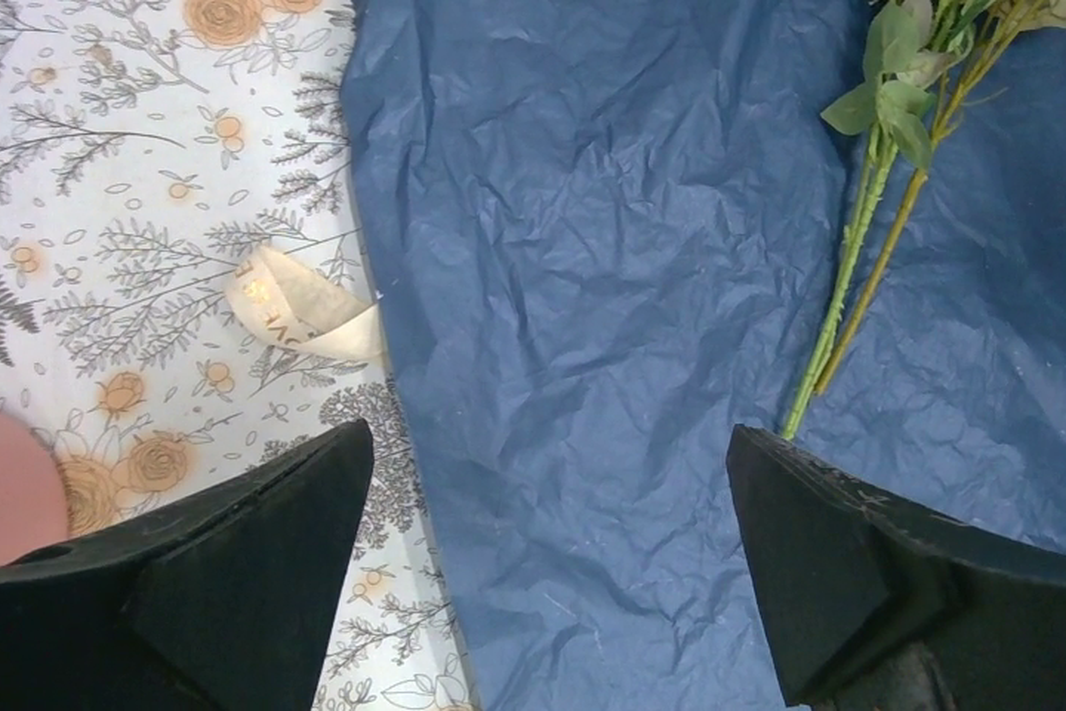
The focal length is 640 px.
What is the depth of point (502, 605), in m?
0.310
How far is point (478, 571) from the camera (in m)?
0.310
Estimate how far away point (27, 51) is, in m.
0.322
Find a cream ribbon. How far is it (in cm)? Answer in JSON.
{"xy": [295, 310], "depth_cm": 32.5}
